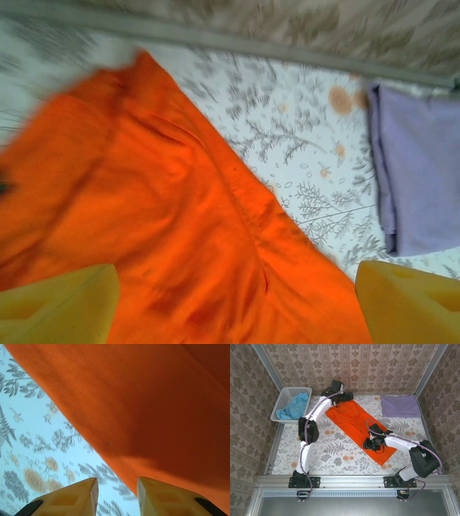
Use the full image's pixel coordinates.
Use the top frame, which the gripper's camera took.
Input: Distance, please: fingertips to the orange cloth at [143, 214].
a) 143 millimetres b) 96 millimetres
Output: a
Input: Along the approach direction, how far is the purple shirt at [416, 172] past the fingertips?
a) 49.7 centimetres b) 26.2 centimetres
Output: b
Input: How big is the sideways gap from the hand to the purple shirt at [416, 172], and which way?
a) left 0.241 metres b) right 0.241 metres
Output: b
